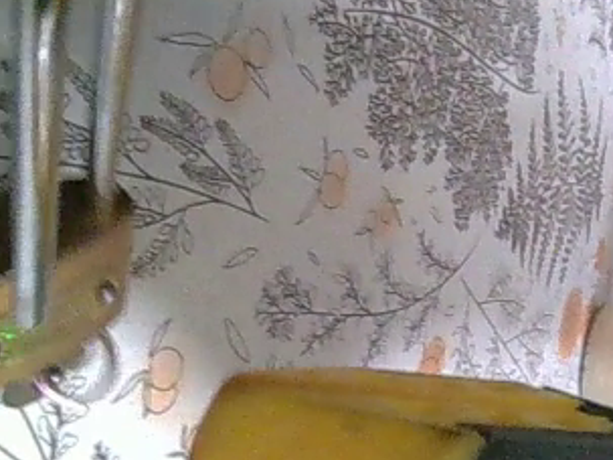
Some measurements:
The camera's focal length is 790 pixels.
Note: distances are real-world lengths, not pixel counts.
Prompt: Tell me the distance between point <403, 128> and point <322, 138>. A rough figure will do. Spell it out.
Response: four centimetres

Prompt: Estimate the distance between the camera and point <88, 92>. A rough figure will do. Spell it out.
Response: fourteen centimetres

Prompt: In this image, which is closer: point <577, 78> or point <322, 138>?
Response: point <322, 138>

Prompt: Is it the case that point <154, 333> is closer to the camera than point <403, 128>? Yes or no?
Response: yes

Prompt: Say the depth of point <274, 193>. A rough figure will do. Spell it out.
Response: eighteen centimetres

Prompt: How far back from the lens is point <397, 280>? A rough figure will do. Spell it out.
Response: twenty-four centimetres

